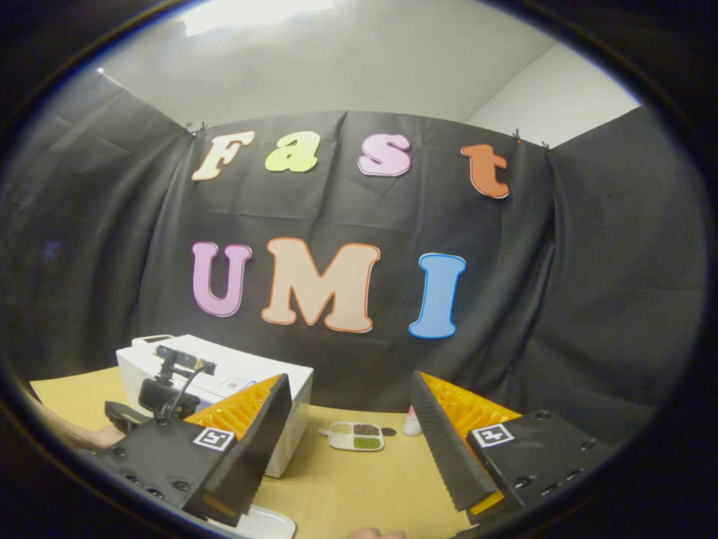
Along the viewing direction, how far away is point (501,311)? Tell me briefly.
Around 724 mm.
Please give distance of point (289,246) from point (501,311). Tell me briefly.
They're about 769 mm apart.
So how far away from us is point (340,237) in this picture? Tell me briefly.
The depth is 771 mm.
Which is closer: point (428,103), point (334,167)? Tell me briefly.
Looks like point (334,167).
Tell me how far into the scene point (175,154) sits, measured from the camera. Tell me briefly.
829 mm.
Estimate depth: point (358,171). Tell me briefly.
Estimated at 791 mm.
Looking at this photo, what's the depth of point (289,246)? Tell me briefly.
Around 774 mm.
